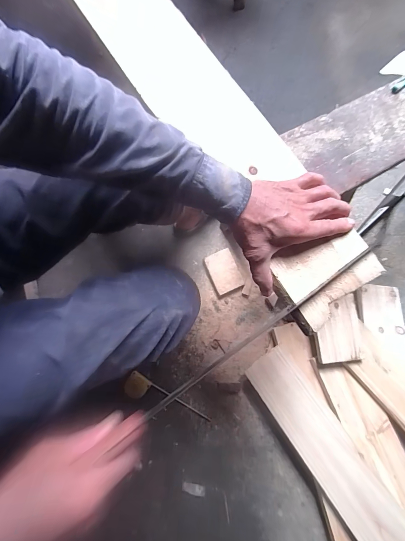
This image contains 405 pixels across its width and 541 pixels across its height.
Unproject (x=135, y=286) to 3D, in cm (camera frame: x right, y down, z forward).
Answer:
(-8.5, 1.7, 37.1)

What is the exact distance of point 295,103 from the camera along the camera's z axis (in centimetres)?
105.4

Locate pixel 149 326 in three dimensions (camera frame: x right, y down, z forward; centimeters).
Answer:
(-6.4, 6.6, 36.2)

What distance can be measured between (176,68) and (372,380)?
0.831 meters

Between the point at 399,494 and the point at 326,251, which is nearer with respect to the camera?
the point at 326,251

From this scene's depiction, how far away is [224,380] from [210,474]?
214 millimetres

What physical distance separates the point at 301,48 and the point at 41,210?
1259 mm

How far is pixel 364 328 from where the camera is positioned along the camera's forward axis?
30.23 inches

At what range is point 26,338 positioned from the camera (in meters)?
0.357

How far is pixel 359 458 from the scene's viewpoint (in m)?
0.693

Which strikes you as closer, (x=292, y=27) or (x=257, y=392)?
(x=257, y=392)

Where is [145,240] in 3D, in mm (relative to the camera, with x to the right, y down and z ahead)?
(-171, -95, 863)

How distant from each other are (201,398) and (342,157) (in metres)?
0.666

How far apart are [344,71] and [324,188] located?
3.449ft

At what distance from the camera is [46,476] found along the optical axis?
0.278 meters

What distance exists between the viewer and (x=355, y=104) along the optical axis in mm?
437

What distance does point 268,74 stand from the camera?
1.056 m

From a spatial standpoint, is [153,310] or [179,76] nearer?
[153,310]

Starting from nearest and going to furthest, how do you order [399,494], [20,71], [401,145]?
[20,71] → [401,145] → [399,494]

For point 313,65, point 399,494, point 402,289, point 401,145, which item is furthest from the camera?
point 313,65

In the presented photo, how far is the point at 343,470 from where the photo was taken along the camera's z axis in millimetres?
693

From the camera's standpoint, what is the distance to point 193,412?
30.68 inches

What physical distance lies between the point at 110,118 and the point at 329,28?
1.406 m
